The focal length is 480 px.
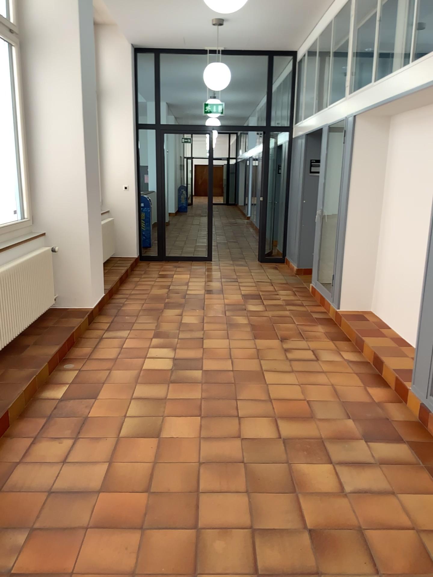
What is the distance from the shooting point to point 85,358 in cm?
405

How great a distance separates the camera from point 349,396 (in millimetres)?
3463

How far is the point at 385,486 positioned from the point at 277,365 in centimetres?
162

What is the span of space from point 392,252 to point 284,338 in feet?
4.51

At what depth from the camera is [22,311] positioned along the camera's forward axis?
4062 millimetres

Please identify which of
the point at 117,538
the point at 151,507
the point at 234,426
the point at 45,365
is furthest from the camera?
the point at 45,365

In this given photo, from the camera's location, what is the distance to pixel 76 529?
7.02 feet

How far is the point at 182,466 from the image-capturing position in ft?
8.56

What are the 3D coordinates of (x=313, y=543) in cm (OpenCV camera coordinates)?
(43, 114, 209)

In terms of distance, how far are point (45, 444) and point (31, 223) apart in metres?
2.72

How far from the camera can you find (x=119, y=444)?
2.81m

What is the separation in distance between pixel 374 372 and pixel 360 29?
124 inches

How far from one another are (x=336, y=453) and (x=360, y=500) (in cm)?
41

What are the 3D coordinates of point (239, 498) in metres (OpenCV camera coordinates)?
(0.12, 1.07, 2.36)

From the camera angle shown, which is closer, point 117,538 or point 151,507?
point 117,538

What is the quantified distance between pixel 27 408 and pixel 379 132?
3988mm

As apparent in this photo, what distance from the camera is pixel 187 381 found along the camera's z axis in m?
3.68

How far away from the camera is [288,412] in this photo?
3225 mm

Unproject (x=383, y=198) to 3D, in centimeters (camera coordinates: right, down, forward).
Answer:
(170, -85, 485)

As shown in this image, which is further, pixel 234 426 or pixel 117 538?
pixel 234 426

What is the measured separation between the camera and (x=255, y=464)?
2.64 m

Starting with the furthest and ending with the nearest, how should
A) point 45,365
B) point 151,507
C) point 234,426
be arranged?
point 45,365, point 234,426, point 151,507
